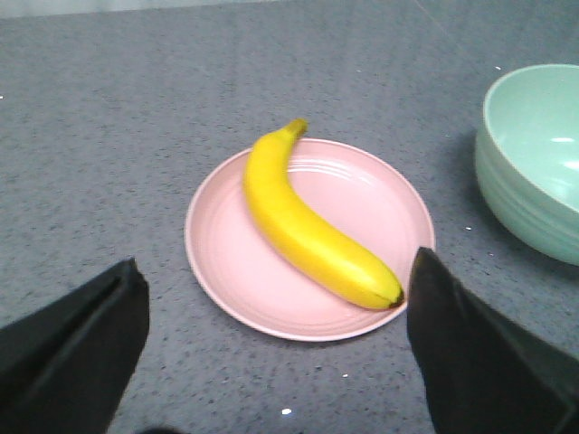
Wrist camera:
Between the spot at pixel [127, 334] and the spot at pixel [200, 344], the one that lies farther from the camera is the spot at pixel [200, 344].
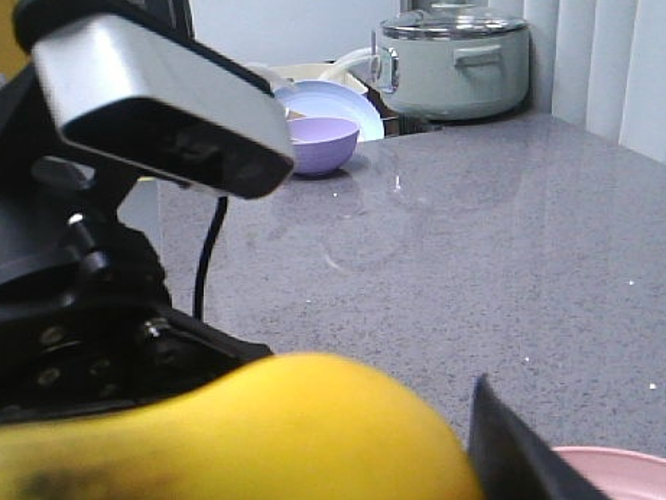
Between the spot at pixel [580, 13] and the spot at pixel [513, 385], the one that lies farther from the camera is the spot at pixel [580, 13].
